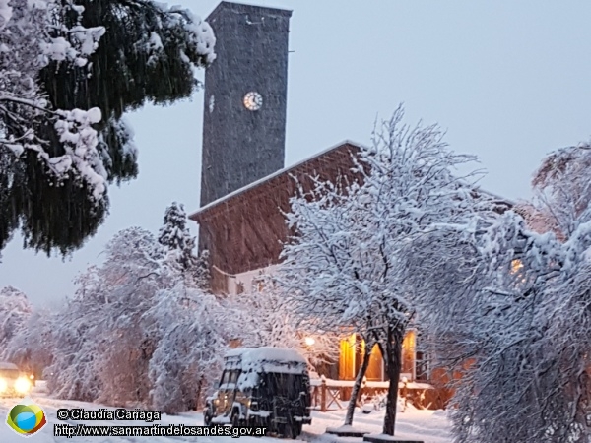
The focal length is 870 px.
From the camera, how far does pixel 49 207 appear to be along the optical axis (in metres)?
10.5

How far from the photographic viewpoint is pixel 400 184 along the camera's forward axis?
22984 millimetres

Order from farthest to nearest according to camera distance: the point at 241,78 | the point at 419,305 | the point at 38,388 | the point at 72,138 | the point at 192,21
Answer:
the point at 241,78
the point at 38,388
the point at 419,305
the point at 192,21
the point at 72,138

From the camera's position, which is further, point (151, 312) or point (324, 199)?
point (151, 312)

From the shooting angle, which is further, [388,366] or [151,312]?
[151,312]

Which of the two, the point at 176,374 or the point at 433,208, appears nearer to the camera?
the point at 433,208

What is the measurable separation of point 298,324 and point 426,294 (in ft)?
35.3

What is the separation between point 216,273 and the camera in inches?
2077

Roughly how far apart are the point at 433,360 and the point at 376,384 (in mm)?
18742

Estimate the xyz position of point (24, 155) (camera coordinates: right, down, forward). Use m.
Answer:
(-3.09, -0.76, 9.91)

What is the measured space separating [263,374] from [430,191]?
637 cm

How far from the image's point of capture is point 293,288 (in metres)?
24.1

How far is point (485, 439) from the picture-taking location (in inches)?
520

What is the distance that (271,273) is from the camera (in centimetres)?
3659

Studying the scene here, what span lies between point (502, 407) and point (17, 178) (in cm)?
764

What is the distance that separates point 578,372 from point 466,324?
7.54 feet

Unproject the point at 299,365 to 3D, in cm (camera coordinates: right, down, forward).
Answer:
(12, 380, 2294)

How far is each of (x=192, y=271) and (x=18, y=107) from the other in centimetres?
3991

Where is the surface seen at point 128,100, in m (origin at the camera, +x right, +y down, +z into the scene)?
(-2.10, -1.52, 10.98)

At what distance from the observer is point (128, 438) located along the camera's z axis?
52.8 ft

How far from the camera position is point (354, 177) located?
37875mm

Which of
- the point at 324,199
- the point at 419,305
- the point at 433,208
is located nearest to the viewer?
the point at 419,305

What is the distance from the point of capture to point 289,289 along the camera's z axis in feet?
79.7
